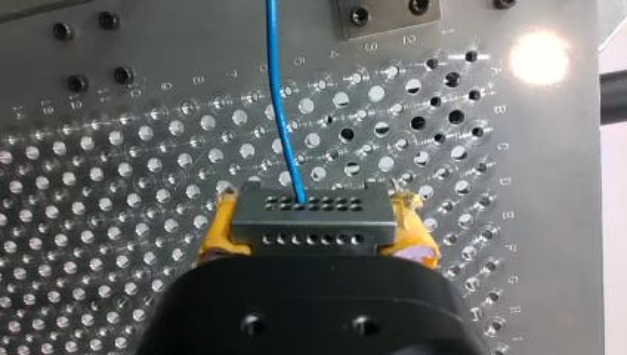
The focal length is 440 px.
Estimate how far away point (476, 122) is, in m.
0.262
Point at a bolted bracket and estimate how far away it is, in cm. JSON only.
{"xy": [388, 15], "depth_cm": 25.4}
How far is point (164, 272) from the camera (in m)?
0.312
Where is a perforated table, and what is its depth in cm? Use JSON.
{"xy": [111, 222], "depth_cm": 31.1}
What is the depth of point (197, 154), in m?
0.291
